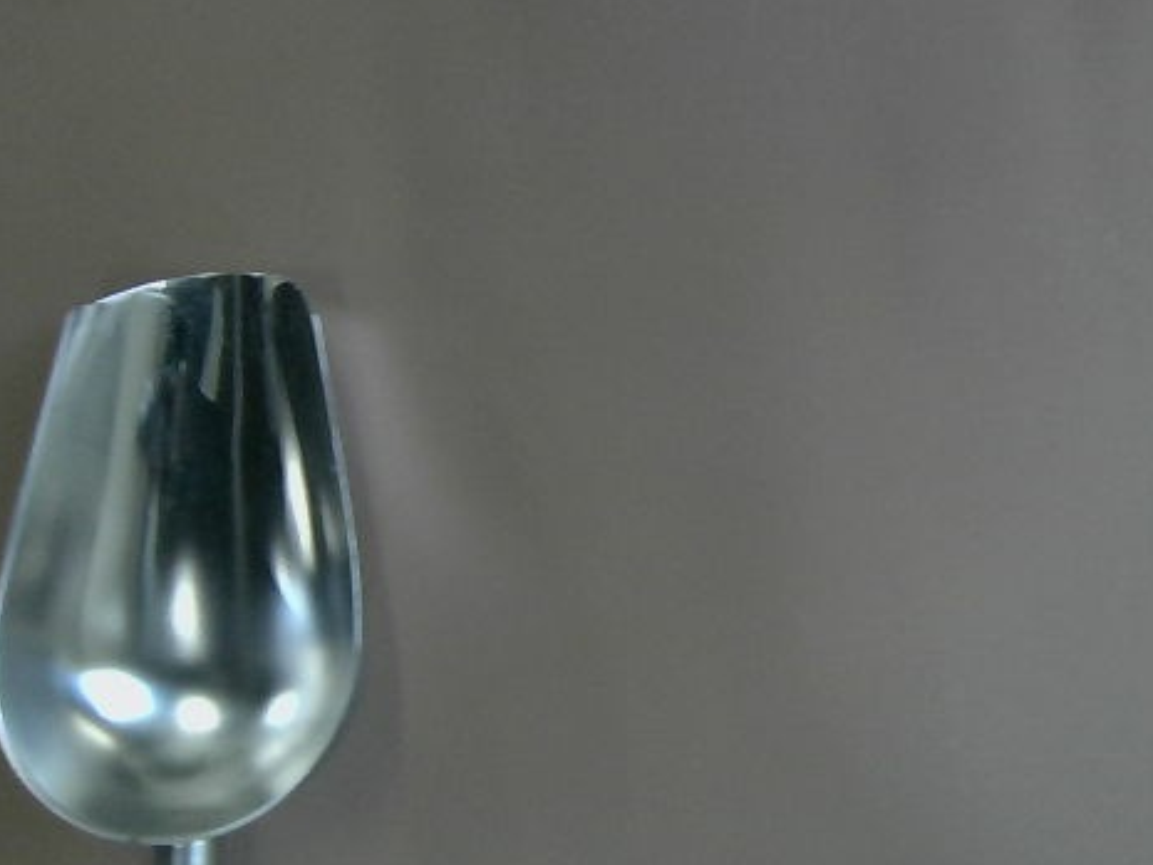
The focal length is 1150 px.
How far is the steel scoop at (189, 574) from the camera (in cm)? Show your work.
Actual size ≈ 16.0 cm
Edge pixels: (130, 839), (256, 276)
Size in pixels = sqrt((256 - 130)^2 + (839 - 276)^2) = 577 px
Depth = focal length * actual size / size in pixels = 1150 * 16.0 / 577 = 31.9 cm
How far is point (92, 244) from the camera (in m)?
0.33
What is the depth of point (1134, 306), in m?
0.32
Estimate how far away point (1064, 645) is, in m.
0.32
